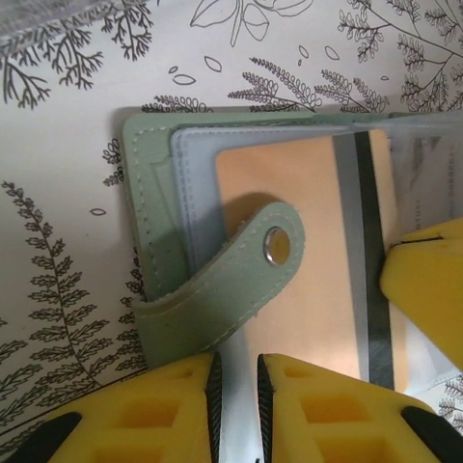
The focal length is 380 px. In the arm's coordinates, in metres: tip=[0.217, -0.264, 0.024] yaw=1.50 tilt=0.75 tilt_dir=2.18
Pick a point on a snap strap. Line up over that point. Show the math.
Snap strap: at (251, 260)
Spot straight below the gripper: (232, 364)
Error right in the image ≈ 0.000 m
Error up in the image ≈ 0.028 m
Image right, in the arm's axes = (cos(yaw), sin(yaw)) = (cos(1.50), sin(1.50)) = (0.071, 0.997)
Image up, in the arm's axes = (-sin(yaw), cos(yaw)) = (-0.997, 0.071)
Move = error right · image right + error up · image up = 0.000 · (0.071, 0.997) + 0.028 · (-0.997, 0.071) = (-0.028, 0.002) m
Goal = tip + move = (0.217, -0.264) + (-0.028, 0.002) = (0.189, -0.262) m
Distance to move = √((-0.028)² + 0.002²) = 0.028 m
Already lined up (within 0.02 m)? 0.028 ≥ 0.02, so no
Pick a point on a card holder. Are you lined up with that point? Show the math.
Card holder: at (147, 213)
Spot straight below the gripper: (232, 364)
Error right in the image ≈ -0.022 m
Error up in the image ≈ 0.040 m
Image right, in the arm's axes = (cos(yaw), sin(yaw)) = (cos(1.50), sin(1.50)) = (0.071, 0.997)
Image up, in the arm's axes = (-sin(yaw), cos(yaw)) = (-0.997, 0.071)
Move = error right · image right + error up · image up = -0.022 · (0.071, 0.997) + 0.040 · (-0.997, 0.071) = (-0.041, -0.019) m
Goal = tip + move = (0.217, -0.264) + (-0.041, -0.019) = (0.176, -0.283) m
Distance to move = √((-0.041)² + (-0.019)²) = 0.045 m
Lined up (within 0.02 m)? 0.045 ≥ 0.02, so no
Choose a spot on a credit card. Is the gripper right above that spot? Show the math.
Credit card: at (309, 193)
Spot straight below the gripper: (232, 364)
Error right in the image ≈ 0.024 m
Error up in the image ≈ 0.045 m
Image right, in the arm's axes = (cos(yaw), sin(yaw)) = (cos(1.50), sin(1.50)) = (0.071, 0.997)
Image up, in the arm's axes = (-sin(yaw), cos(yaw)) = (-0.997, 0.071)
Move = error right · image right + error up · image up = 0.024 · (0.071, 0.997) + 0.045 · (-0.997, 0.071) = (-0.043, 0.027) m
Goal = tip + move = (0.217, -0.264) + (-0.043, 0.027) = (0.174, -0.237) m
Distance to move = √((-0.043)² + 0.027²) = 0.051 m
Lined up (within 0.02 m)? 0.051 ≥ 0.02, so no
